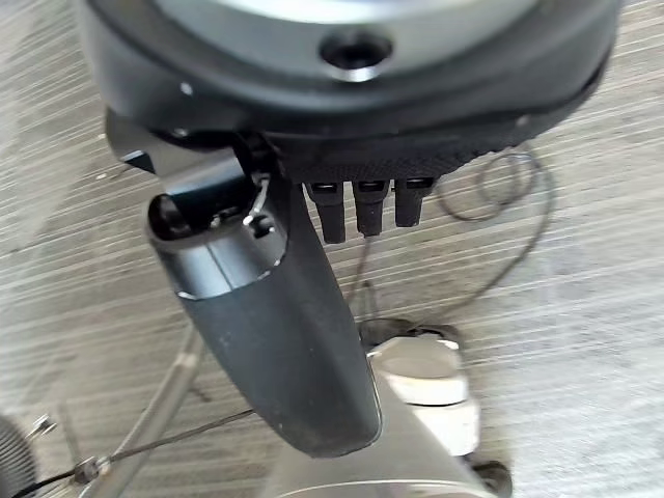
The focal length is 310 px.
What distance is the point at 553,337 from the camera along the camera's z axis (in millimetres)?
539

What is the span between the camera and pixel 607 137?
0.520 m

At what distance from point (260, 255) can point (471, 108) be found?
5.1cm

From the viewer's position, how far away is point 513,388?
21.82 inches

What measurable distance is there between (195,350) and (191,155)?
660 millimetres

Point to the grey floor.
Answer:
(581, 310)

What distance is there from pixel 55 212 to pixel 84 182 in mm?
117

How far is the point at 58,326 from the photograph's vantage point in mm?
798

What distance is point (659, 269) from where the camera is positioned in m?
0.503

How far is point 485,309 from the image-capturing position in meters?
0.563

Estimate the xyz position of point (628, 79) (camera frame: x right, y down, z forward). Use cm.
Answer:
(49.7, -30.0, 51.3)

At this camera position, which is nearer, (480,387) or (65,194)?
(480,387)

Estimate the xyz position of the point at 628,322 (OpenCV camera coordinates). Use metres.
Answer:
(0.492, 0.104, 0.514)

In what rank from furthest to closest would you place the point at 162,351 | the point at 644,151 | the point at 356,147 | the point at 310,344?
1. the point at 162,351
2. the point at 644,151
3. the point at 310,344
4. the point at 356,147

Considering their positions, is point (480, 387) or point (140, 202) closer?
point (480, 387)

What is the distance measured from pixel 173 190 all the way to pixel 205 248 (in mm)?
15

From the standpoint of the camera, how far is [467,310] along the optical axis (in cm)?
56.9

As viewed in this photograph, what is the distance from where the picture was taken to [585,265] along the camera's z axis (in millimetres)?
528
